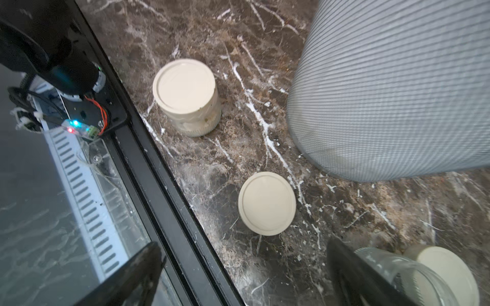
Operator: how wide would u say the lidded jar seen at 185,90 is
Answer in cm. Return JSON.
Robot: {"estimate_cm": 7.4}
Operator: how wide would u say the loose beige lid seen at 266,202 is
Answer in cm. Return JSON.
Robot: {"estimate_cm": 8.0}
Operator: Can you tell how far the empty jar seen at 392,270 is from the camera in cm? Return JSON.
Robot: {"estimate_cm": 18.1}
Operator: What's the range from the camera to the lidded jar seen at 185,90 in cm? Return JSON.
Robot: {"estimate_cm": 21.6}
